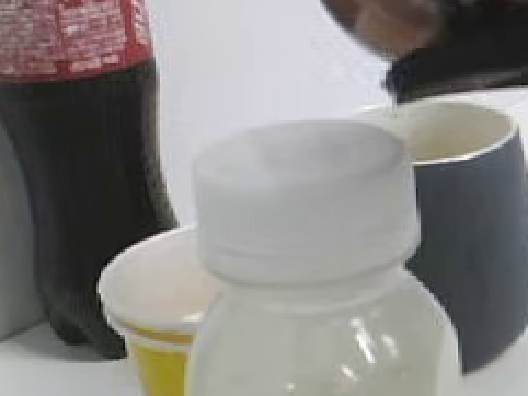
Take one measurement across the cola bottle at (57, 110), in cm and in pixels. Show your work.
True size: about 5.7 cm
Opposite edges: (3, 121), (156, 92)
Size in the image = sqrt((156 - 3)^2 + (121 - 92)^2) = 156 px
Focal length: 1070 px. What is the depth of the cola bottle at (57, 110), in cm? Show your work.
Distance from the camera = focal length * true size / size in the image = 1070 * 5.7 / 156 = 39.1 cm
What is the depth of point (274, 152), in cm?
18.0
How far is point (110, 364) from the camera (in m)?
0.43
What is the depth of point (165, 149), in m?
0.51
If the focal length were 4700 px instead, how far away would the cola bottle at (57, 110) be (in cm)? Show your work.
Distance from the camera = focal length * true size / size in the image = 4700 * 5.7 / 156 = 171.7 cm
